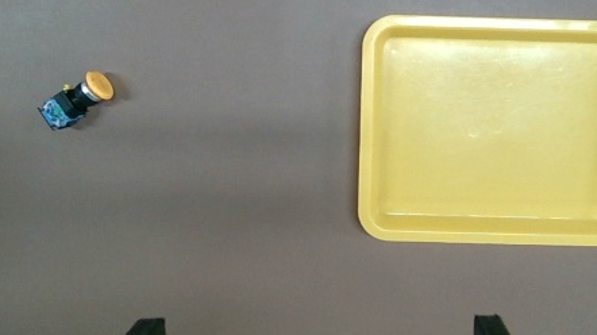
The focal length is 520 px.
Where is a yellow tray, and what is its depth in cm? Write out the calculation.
Pixel: (504, 126)
Edges: (503, 242), (509, 19)
Apparent span = √((509 − 503)² + (242 − 19)²) = 223 px
Actual span ≈ 26.2 cm
Depth = focal length × actual span / apparent span = 520 × 26.2 / 223 = 61.1 cm
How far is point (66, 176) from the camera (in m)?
0.649
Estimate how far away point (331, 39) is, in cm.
61.8
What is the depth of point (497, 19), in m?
0.597
